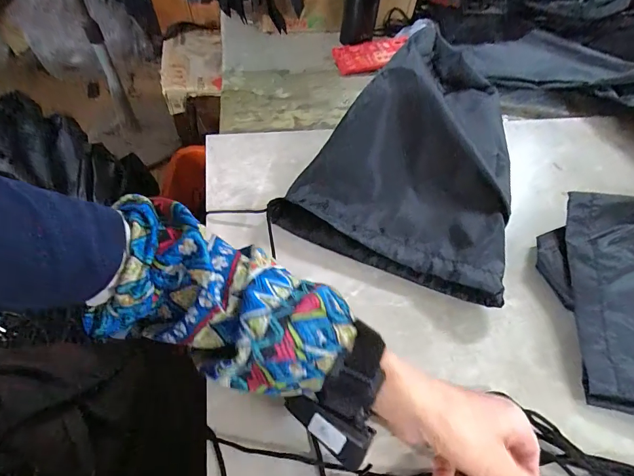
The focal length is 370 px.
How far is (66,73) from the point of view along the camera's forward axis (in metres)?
1.436

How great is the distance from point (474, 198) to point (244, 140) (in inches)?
12.23

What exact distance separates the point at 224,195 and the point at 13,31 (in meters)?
1.562

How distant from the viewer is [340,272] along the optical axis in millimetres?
426

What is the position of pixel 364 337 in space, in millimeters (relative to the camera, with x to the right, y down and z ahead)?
(34, 71, 266)

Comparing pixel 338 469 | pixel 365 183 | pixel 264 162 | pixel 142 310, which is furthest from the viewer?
pixel 264 162

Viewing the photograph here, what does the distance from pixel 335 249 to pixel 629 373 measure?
1.019ft

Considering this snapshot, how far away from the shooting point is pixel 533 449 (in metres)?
0.278

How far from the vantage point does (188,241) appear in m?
0.259

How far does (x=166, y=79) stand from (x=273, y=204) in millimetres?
827

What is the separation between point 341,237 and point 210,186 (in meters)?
0.185

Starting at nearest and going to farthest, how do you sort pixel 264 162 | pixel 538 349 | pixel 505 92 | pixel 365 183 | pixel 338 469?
pixel 338 469
pixel 538 349
pixel 365 183
pixel 264 162
pixel 505 92

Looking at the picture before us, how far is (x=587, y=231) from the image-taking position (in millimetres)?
433

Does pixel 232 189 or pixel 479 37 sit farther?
pixel 479 37

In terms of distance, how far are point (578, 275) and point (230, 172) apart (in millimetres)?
413

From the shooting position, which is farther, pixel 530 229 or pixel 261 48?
pixel 261 48

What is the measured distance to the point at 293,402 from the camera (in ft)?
0.965

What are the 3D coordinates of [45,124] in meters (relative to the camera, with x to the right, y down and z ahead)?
(-0.574, -0.239, 0.792)

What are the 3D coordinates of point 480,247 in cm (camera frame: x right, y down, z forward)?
(17.7, 1.0, 40.6)

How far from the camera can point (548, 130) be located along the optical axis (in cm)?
60.3

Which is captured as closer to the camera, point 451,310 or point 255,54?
point 451,310

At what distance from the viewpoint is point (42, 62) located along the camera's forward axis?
144.5cm

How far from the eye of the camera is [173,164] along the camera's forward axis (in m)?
1.022
